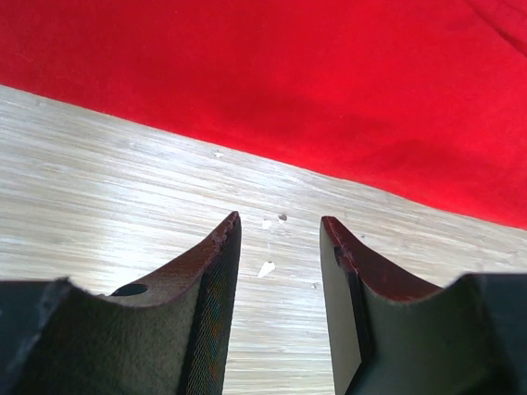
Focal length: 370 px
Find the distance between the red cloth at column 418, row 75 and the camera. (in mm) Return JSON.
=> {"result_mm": 196}
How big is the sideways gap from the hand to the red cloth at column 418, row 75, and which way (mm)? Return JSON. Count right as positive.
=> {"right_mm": 73}
